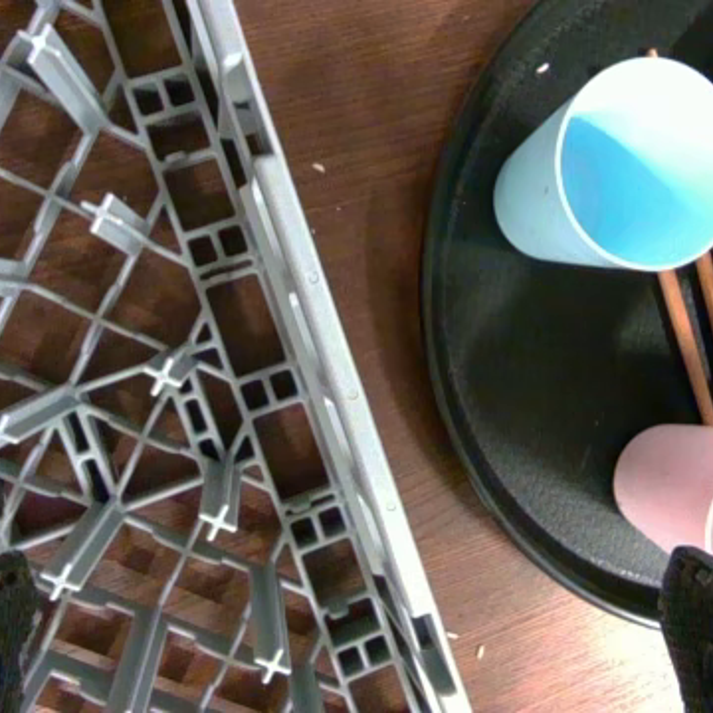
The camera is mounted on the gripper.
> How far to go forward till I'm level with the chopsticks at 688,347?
~0.231 m
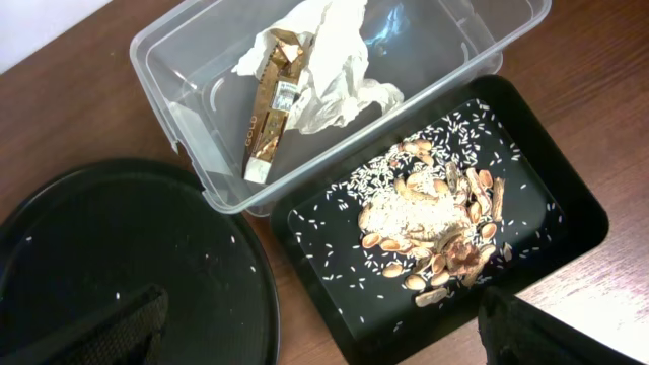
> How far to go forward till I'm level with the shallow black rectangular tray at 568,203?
~0.211 m
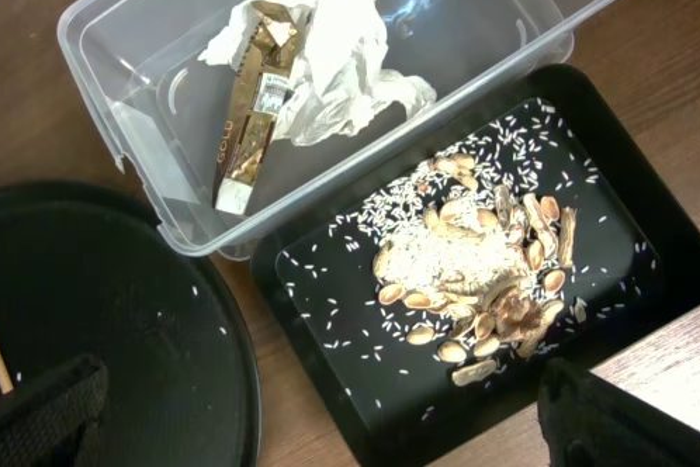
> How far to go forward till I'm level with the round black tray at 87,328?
~0.225 m
